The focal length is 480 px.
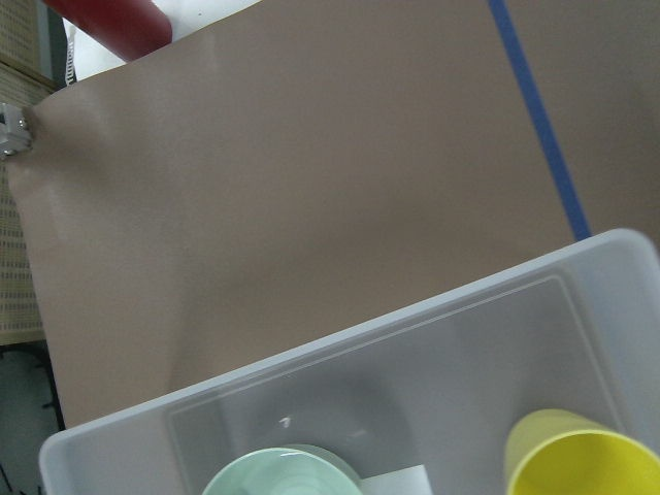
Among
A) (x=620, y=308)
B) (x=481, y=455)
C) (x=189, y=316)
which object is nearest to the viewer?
(x=620, y=308)

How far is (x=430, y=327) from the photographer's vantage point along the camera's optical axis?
31.6 centimetres

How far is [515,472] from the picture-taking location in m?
0.23

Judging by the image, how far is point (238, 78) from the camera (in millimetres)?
361

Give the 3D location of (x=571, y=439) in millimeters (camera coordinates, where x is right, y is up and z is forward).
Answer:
(147, -116, 292)

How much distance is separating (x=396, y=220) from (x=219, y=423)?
0.19 meters

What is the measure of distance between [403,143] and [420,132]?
0.044 feet

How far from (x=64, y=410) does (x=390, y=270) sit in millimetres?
274

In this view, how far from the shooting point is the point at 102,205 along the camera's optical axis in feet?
1.24

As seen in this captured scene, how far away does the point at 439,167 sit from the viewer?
1.062 feet

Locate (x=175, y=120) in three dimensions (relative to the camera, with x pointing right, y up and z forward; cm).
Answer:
(-11.9, 10.0, 37.0)

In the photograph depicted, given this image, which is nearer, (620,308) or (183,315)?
(620,308)

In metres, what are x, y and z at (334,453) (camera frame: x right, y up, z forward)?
(0.003, -0.137, 0.324)

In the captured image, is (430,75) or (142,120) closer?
(430,75)

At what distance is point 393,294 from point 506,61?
173mm

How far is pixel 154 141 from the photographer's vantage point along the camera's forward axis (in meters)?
0.37

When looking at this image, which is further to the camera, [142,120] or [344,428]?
[142,120]

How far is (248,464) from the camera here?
310 millimetres

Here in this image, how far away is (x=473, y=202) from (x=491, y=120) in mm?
56

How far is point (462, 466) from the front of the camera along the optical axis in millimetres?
306

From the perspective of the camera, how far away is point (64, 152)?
1.277 ft

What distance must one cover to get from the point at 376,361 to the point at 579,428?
0.13 metres

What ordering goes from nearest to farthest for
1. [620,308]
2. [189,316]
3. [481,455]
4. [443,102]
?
[620,308]
[481,455]
[443,102]
[189,316]
